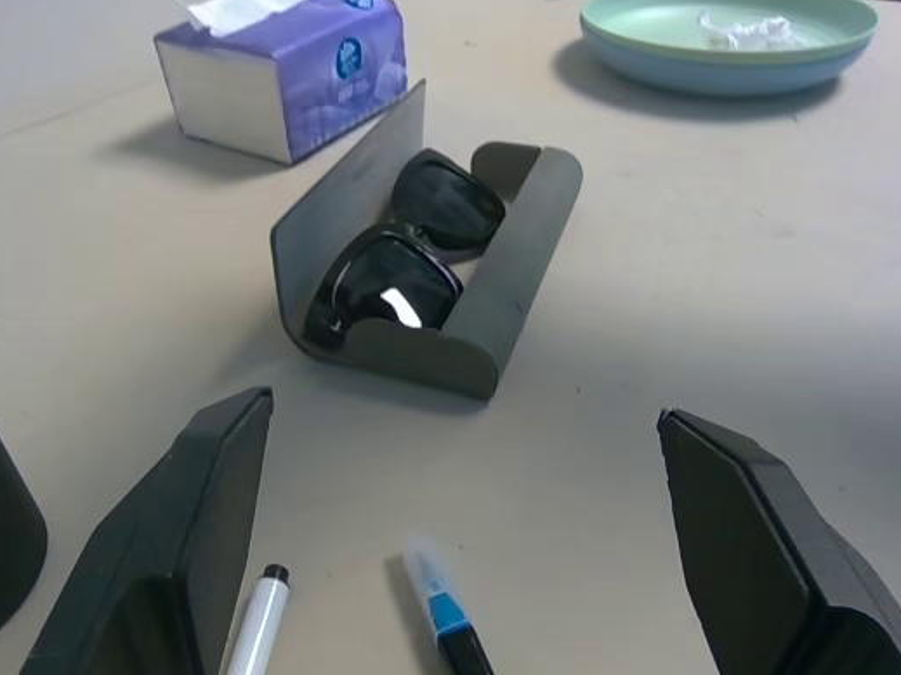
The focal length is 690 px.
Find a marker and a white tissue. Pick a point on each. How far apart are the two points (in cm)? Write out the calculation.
Marker: pixel (455, 635), depth ~ 18.7 cm
White tissue: pixel (768, 35), depth ~ 49.9 cm
Difference in the image plane ~ 41.4 cm
Depth difference = 49.9 - 18.7 = 31.2 cm
Straight-line distance = sqrt(difference in the image plane**2 + depth difference**2) = sqrt(41.4**2 + 31.2**2) = 51.8 cm
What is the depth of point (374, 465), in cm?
24.3
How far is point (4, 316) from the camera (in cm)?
31.4
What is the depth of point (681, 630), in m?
0.194
